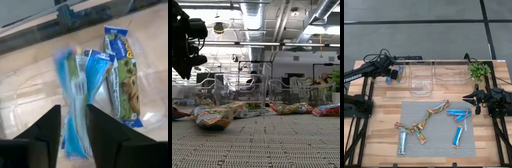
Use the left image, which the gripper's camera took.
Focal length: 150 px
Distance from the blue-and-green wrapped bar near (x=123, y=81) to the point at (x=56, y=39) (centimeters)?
12.1 cm

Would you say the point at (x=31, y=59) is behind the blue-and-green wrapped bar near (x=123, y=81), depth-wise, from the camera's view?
yes

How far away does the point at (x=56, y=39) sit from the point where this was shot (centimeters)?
23.4 cm

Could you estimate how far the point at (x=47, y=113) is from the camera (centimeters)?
8.5 cm

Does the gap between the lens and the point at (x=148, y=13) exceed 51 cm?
no

